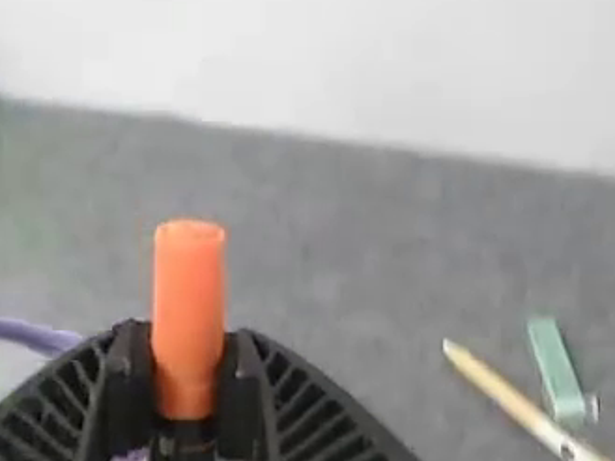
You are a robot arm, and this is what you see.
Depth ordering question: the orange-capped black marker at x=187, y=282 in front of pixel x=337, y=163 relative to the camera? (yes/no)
yes
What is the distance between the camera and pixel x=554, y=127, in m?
0.566
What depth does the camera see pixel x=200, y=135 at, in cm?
63.0
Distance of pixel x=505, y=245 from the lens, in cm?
52.9
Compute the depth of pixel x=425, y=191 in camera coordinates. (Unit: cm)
56.8
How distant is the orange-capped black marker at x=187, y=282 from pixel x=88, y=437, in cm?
2.7
